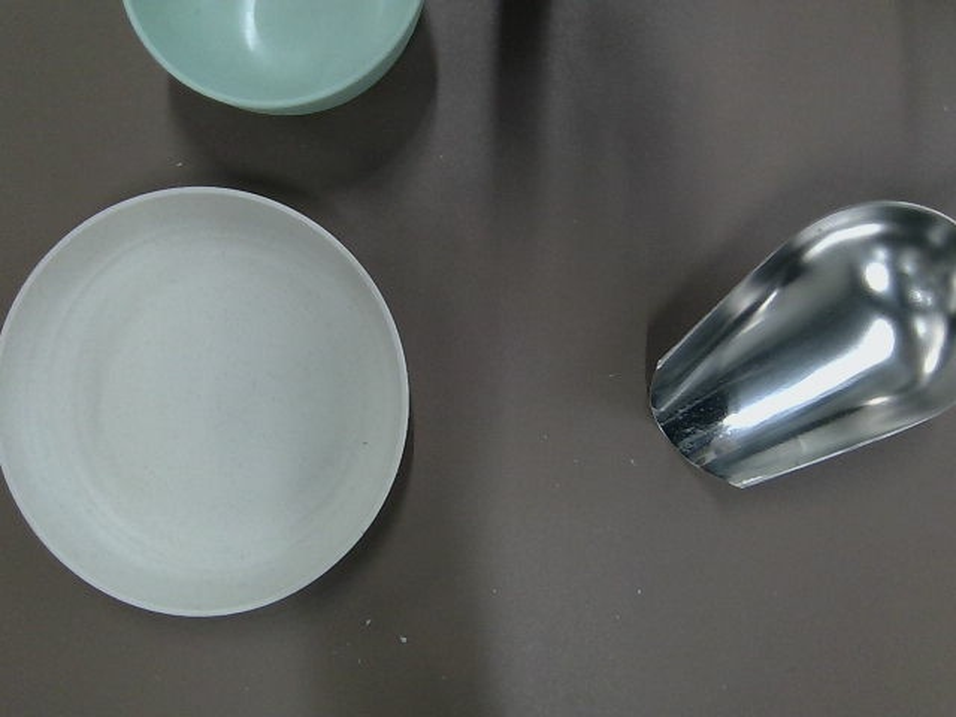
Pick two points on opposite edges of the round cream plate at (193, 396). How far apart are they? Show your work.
True span ≈ 20.4 cm
Opposite edges: (205, 187), (205, 616)
Apparent span = 616 − 187 = 429 px
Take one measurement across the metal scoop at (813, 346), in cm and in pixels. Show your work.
True span ≈ 9.4 cm
Opposite edges: (778, 248), (851, 448)
Apparent span = √((851 − 778)² + (448 − 248)²) = 213 px
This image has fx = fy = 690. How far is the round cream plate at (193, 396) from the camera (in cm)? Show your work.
Depth = focal length × true span / apparent span = 690 × 20.4 / 429 = 32.8 cm
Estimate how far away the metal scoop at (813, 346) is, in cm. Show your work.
Depth = focal length × true span / apparent span = 690 × 9.4 / 213 = 30.5 cm
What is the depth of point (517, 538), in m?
0.34
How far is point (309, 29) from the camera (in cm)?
33.9
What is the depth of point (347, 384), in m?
0.34
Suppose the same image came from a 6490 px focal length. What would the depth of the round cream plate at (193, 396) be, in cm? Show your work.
Depth = focal length × true span / apparent span = 6490 × 20.4 / 429 = 308.6 cm
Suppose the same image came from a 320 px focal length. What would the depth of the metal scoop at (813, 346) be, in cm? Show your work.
Depth = focal length × true span / apparent span = 320 × 9.4 / 213 = 14.1 cm
